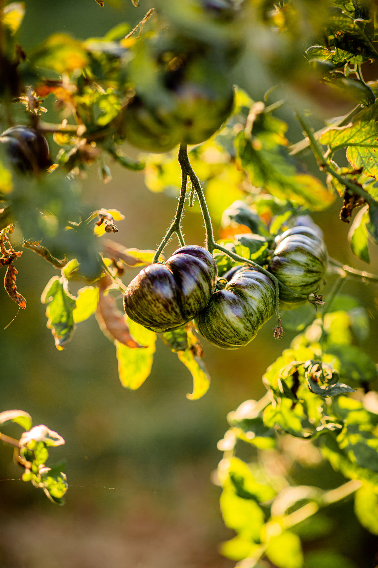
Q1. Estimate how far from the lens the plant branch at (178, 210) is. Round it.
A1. Depth: 30 cm.

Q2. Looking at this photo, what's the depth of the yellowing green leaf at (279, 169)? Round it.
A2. 36 cm, roughly.

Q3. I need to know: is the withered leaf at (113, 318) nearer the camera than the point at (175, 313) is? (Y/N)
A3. N

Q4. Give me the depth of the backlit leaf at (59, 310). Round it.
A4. Roughly 34 cm.

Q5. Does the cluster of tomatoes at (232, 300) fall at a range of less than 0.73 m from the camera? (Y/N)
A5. Y

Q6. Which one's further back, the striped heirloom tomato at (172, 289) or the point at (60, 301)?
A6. the point at (60, 301)

